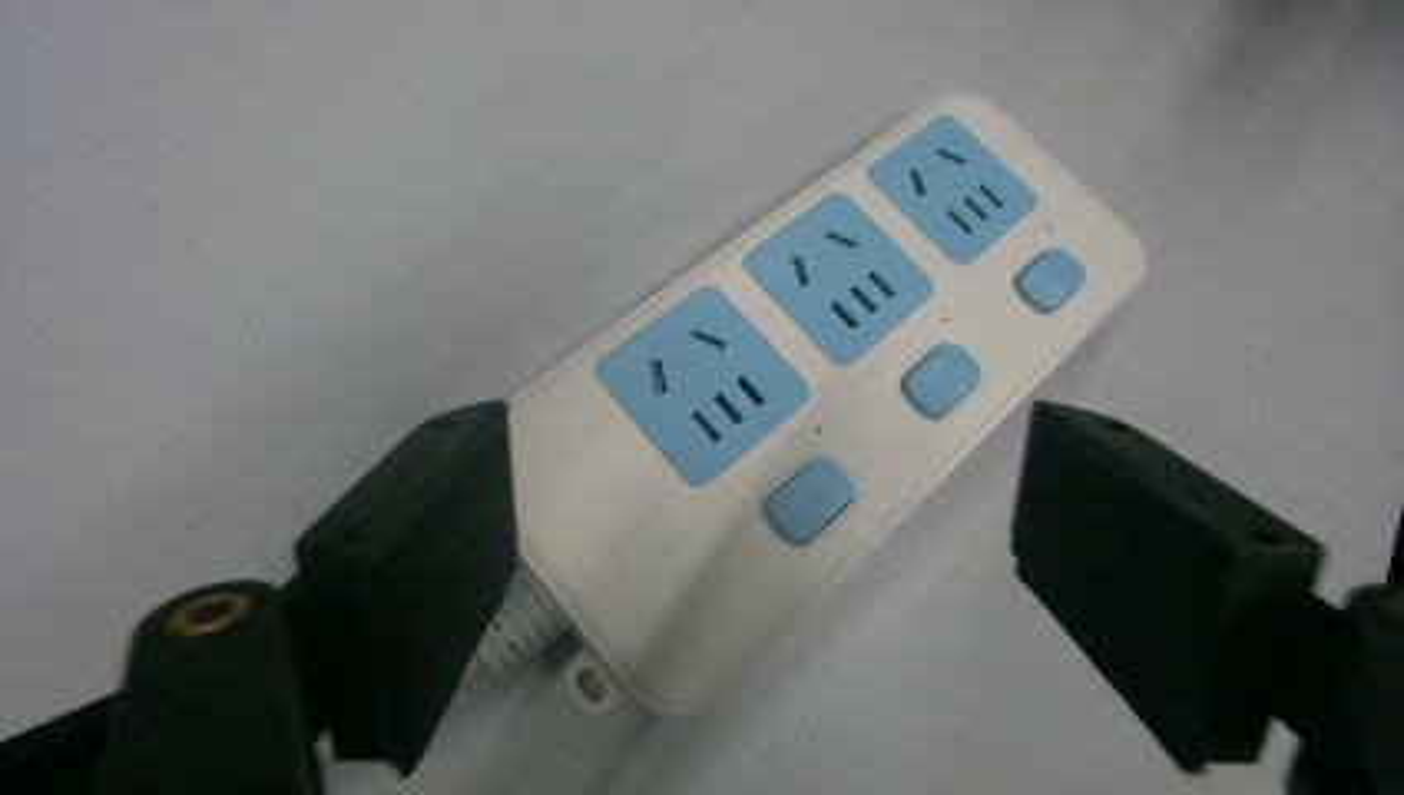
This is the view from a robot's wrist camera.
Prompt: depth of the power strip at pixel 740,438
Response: approximately 151 millimeters

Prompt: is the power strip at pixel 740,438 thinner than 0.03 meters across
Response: nope

